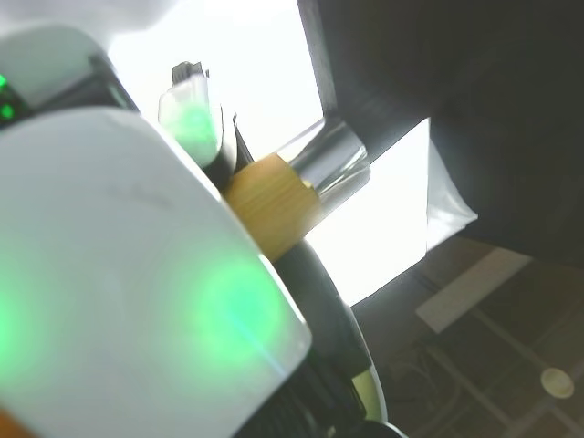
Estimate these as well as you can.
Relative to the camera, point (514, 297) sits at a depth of 181.2 centimeters.
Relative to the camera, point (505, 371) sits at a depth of 166.9 centimeters.
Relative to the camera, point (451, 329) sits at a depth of 182.6 centimeters.
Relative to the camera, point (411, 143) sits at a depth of 49.3 centimeters.
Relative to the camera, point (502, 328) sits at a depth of 176.3 centimeters.
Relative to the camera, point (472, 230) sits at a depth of 71.2 centimeters.
